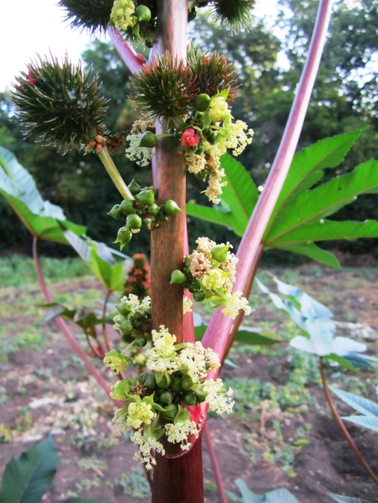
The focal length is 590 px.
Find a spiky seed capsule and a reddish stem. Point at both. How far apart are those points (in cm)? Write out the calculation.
Spiky seed capsule: pixel (60, 104), depth ≈ 22.2 cm
Reddish stem: pixel (67, 330), depth ≈ 43.2 cm
Gap across the image ≈ 12.1 cm
Depth gap = 43.2 - 22.2 = 21.0 cm
Distance = sqrt(gap across the image^2 + depth gap^2) = sqrt(12.1^2 + 21.0^2) = 24.2 cm
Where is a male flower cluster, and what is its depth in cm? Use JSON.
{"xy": [168, 395], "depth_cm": 22.3}
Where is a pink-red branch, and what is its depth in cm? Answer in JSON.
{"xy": [126, 51], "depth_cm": 26.7}
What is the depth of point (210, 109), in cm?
22.3
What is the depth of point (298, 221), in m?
0.383
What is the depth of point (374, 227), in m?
0.358
